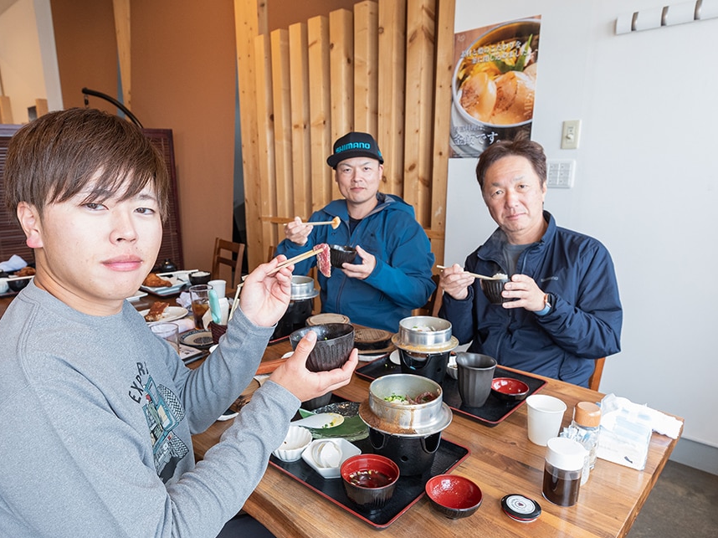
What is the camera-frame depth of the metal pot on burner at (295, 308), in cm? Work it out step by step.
Opposite edges: (307, 276), (287, 336)
True span across the view ~ 25.6 cm
Span in pixels = sqrt((307 - 287)**2 + (336 - 276)**2) = 63 px
Focal length ~ 450 px
Distance = focal length * true span / span in pixels = 450 * 25.6 / 63 = 182.9 cm
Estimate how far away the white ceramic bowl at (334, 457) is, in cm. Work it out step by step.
Opposite edges: (346, 440), (317, 472)
True span across the view ~ 9.7 cm
Span in pixels = sqrt((346 - 317)**2 + (472 - 440)**2) = 43 px
Distance = focal length * true span / span in pixels = 450 * 9.7 / 43 = 101.5 cm
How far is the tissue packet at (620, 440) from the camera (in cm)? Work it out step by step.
Opposite edges: (629, 415), (619, 464)
True span across the view ~ 11.3 cm
Span in pixels = sqrt((629 - 619)**2 + (464 - 415)**2) = 50 px
Distance = focal length * true span / span in pixels = 450 * 11.3 / 50 = 101.7 cm
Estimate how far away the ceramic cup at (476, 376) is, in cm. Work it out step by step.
Opposite edges: (476, 353), (476, 408)
True span across the view ~ 14.5 cm
Span in pixels = 408 - 353 = 55 px
Distance = focal length * true span / span in pixels = 450 * 14.5 / 55 = 118.6 cm
